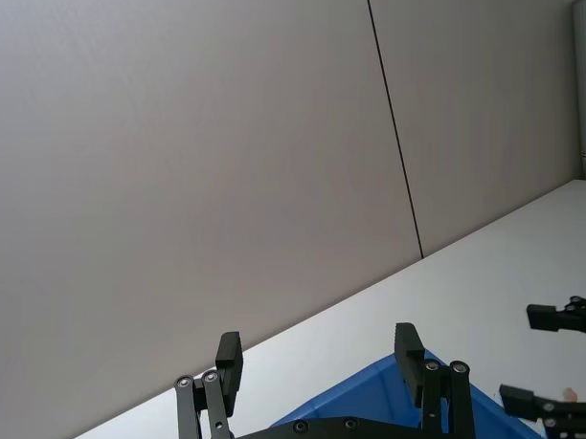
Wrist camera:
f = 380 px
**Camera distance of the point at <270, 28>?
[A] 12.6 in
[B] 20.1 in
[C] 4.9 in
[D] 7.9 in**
B

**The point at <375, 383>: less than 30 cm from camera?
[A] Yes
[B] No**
B

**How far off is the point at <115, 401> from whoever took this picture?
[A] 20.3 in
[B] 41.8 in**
A

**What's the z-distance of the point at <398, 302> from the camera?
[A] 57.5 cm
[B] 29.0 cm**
A

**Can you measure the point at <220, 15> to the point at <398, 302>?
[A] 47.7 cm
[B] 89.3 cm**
A

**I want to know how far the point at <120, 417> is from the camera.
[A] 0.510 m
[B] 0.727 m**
A

